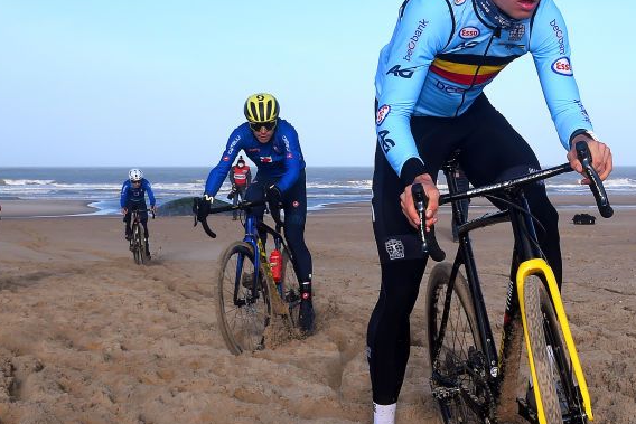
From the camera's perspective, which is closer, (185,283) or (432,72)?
(432,72)

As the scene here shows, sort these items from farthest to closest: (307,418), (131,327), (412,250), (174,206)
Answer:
(174,206) → (131,327) → (307,418) → (412,250)

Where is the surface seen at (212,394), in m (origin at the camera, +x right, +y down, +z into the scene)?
(-0.64, 1.12, 4.96)

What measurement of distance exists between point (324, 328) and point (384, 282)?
11.8 ft

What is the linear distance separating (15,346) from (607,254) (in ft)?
33.1

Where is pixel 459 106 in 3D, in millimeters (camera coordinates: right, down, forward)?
(670, -498, 3698)

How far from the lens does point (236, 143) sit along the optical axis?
295 inches

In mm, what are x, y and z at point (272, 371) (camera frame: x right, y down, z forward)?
(-307, 1109, 5550)

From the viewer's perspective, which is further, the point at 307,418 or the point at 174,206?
the point at 174,206

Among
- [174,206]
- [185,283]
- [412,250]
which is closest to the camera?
[412,250]

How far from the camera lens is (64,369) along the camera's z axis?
5.82 m

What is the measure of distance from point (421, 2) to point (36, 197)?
44158 millimetres

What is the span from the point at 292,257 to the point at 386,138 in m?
3.95

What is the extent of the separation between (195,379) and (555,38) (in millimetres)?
3282

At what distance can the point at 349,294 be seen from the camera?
935 cm

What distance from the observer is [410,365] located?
220 inches

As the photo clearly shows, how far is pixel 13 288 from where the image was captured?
1045 cm

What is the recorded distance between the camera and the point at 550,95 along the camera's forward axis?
3.34 meters

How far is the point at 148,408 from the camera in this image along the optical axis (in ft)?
15.6

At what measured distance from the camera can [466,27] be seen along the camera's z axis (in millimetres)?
3306

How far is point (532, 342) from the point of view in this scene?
2768mm

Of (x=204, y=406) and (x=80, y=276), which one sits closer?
(x=204, y=406)

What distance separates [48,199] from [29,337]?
121 feet
